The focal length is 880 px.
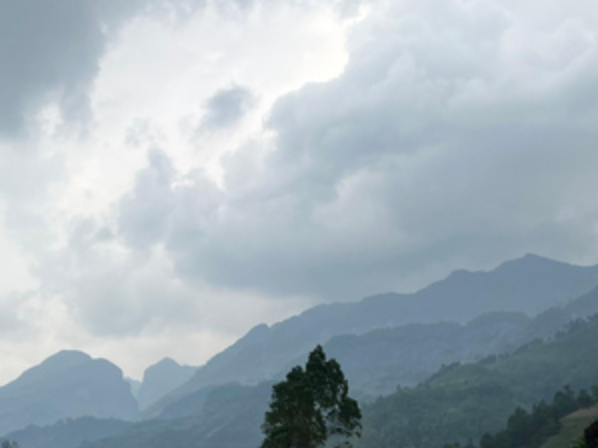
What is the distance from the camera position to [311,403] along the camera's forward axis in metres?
67.4

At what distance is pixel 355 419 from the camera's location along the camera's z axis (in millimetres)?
69817

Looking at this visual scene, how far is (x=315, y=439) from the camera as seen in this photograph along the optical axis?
225 ft

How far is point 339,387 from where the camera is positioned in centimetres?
6884

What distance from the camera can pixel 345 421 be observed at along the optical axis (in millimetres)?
68470

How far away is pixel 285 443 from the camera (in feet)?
229
